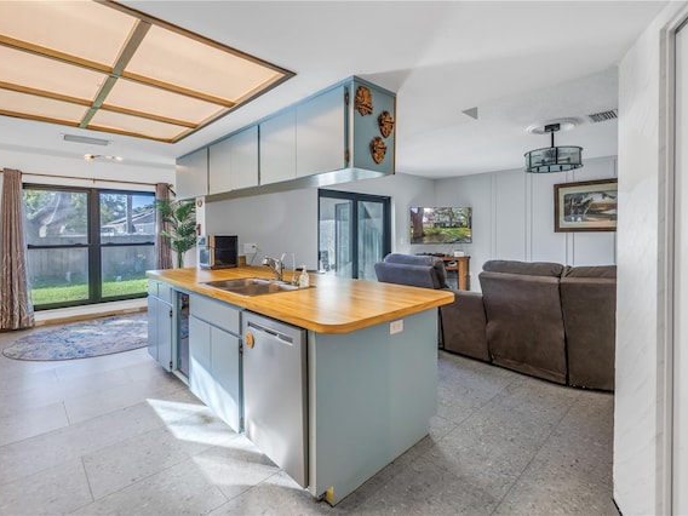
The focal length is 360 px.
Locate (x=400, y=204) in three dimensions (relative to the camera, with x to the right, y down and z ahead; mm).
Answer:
(1105, -1045, 6875)

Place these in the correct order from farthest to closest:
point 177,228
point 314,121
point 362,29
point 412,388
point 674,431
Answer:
1. point 177,228
2. point 314,121
3. point 412,388
4. point 362,29
5. point 674,431

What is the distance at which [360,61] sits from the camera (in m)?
1.99

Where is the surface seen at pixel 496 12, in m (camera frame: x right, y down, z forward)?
(0.66, -1.06, 1.52)

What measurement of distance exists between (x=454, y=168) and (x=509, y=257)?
1.94 meters

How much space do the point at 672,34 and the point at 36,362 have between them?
5.18 meters

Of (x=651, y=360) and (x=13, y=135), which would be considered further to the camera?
(x=13, y=135)

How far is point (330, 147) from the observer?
2335 millimetres

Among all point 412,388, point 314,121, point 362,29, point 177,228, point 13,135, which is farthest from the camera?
point 177,228

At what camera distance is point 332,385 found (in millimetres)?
1639

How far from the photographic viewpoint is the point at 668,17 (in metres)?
1.31

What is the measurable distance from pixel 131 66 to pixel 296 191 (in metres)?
3.04

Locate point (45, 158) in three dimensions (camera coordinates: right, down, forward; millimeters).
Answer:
(-3974, -1332, 4892)

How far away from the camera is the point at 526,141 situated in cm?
436

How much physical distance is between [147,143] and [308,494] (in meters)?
3.72

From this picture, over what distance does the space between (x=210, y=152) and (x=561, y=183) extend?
5.47 metres

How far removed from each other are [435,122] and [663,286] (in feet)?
7.70

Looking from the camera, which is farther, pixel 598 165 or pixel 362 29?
pixel 598 165

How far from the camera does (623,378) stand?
1621 millimetres

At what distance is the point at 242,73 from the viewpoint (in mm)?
2245

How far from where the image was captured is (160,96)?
8.56 feet

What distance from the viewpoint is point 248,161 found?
3163 mm

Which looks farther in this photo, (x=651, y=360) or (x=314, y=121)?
(x=314, y=121)
